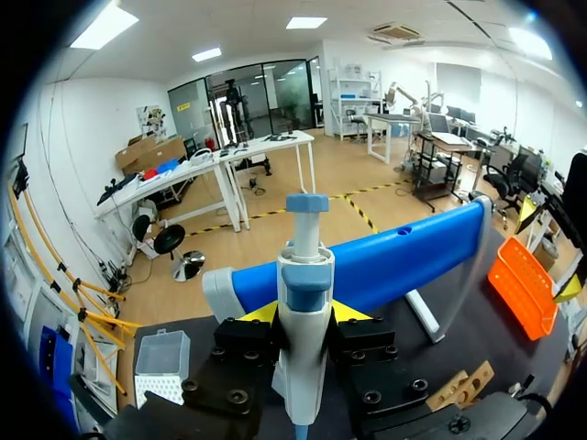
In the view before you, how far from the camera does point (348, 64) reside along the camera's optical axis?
306.9 centimetres

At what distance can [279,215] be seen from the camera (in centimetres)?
199.5

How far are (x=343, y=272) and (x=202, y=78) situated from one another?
19.355 ft

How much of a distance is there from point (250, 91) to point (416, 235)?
562.8 centimetres

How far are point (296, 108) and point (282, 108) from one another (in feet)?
1.396

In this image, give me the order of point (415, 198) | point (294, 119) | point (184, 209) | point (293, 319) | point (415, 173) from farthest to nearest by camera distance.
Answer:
point (294, 119), point (184, 209), point (415, 173), point (415, 198), point (293, 319)

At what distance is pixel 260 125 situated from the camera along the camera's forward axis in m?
4.764

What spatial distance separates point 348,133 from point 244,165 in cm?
254.7

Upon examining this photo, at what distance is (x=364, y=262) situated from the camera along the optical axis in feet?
0.438

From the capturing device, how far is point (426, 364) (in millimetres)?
239

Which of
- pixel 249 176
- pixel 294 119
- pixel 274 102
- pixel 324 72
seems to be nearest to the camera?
pixel 249 176

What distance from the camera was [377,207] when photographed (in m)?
1.911

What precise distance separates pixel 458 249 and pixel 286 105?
225.51 inches

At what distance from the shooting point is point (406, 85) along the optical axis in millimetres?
3670

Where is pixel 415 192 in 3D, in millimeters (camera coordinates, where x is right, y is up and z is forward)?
(1337, 440, 2004)

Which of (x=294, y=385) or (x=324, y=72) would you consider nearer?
(x=294, y=385)

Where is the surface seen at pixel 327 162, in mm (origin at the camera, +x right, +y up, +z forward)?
(397, 1065, 2979)

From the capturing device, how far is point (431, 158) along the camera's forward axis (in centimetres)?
154.7

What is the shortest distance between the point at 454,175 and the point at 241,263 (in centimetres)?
276.5

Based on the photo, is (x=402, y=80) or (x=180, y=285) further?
(x=402, y=80)

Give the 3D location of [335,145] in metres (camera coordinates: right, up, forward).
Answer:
(0.659, 1.721, 3.699)

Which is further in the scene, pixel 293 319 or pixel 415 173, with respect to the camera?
pixel 415 173

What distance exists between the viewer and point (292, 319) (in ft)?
0.273
